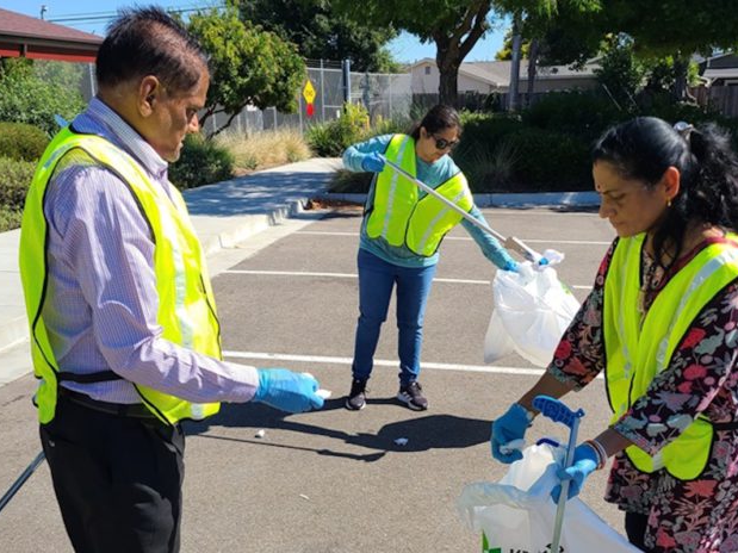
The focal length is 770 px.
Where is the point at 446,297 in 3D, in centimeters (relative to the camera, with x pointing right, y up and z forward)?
(78, -21, 777)

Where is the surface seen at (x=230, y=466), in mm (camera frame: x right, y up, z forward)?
(-750, -1031, 4160)

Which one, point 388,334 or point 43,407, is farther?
point 388,334

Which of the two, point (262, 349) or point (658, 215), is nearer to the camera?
point (658, 215)

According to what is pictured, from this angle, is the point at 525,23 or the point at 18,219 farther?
the point at 525,23

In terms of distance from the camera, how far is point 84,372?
6.17ft

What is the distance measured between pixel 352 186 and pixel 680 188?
13335 millimetres

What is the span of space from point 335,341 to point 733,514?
178 inches

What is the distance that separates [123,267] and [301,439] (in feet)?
9.85

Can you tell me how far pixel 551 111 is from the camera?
58.2ft

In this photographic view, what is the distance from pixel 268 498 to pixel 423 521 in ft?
2.57

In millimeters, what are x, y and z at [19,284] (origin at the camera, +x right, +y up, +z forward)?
(-3326, -74, 7294)

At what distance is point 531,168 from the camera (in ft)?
53.5

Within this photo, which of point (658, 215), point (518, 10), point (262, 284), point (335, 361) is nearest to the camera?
point (658, 215)

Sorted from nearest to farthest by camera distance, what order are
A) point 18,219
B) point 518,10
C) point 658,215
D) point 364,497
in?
point 658,215
point 364,497
point 18,219
point 518,10

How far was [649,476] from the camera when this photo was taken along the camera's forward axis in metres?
2.09

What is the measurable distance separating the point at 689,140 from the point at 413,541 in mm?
2254

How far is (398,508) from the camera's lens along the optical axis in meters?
3.76

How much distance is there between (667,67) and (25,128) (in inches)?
1165

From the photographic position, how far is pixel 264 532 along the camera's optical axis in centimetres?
353

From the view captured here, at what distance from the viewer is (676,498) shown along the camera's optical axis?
1.97 m

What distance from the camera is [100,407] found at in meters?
1.90

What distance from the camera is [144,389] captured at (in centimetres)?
187
